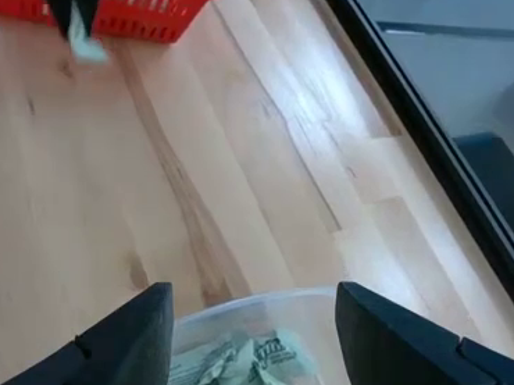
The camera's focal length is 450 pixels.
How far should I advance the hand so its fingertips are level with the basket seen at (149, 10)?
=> 224 millimeters
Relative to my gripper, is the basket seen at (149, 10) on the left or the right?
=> left
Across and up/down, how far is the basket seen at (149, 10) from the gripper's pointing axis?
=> 58 millimeters left and 86 millimeters up
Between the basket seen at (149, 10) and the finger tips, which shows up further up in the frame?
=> the basket seen at (149, 10)
